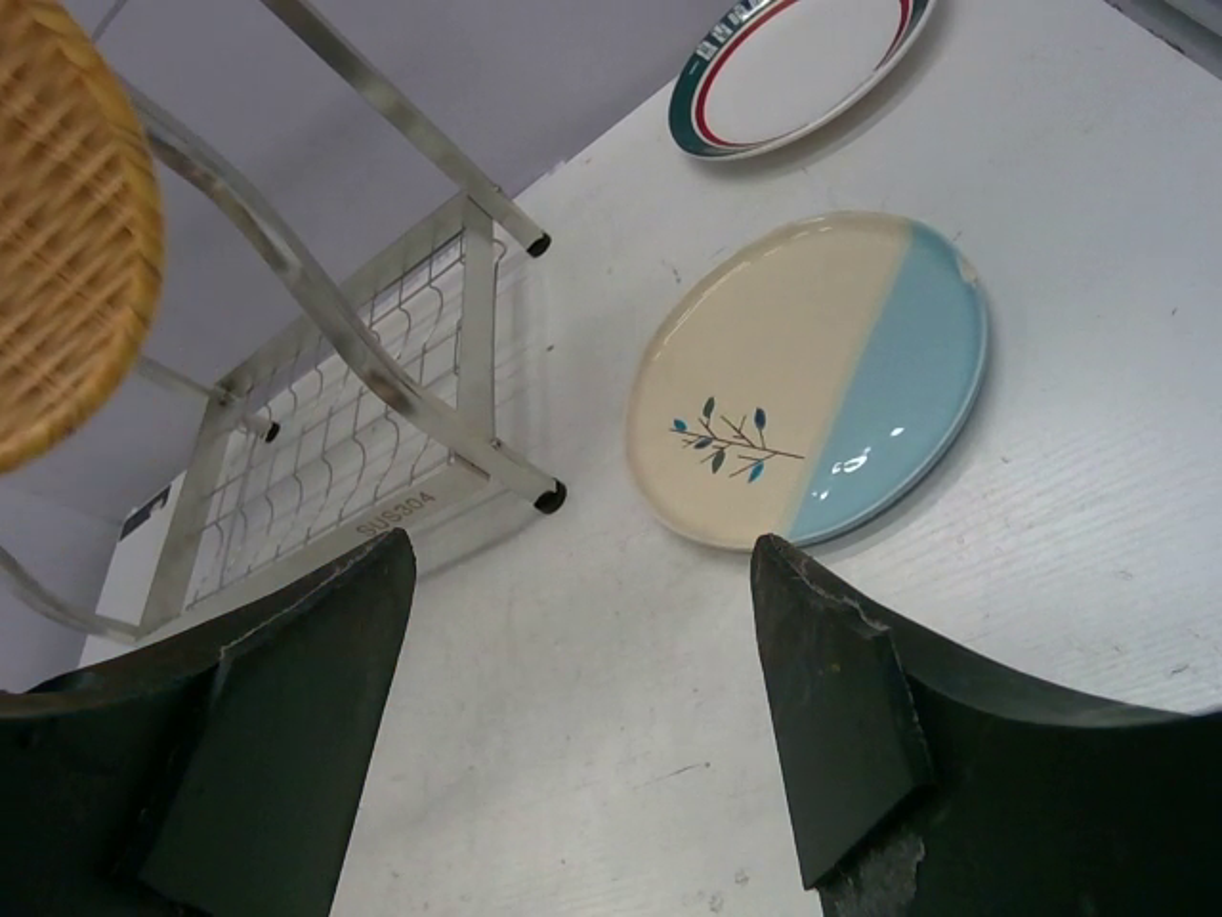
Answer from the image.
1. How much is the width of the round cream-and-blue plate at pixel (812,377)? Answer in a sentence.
The real-world width of the round cream-and-blue plate at pixel (812,377) is close to 20.2 cm.
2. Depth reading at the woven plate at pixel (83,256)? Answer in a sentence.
The depth of the woven plate at pixel (83,256) is 22.3 cm.
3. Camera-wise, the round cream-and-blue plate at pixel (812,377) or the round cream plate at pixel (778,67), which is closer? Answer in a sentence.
For the round cream-and-blue plate at pixel (812,377) versus the round cream plate at pixel (778,67), closer to the camera is the round cream-and-blue plate.
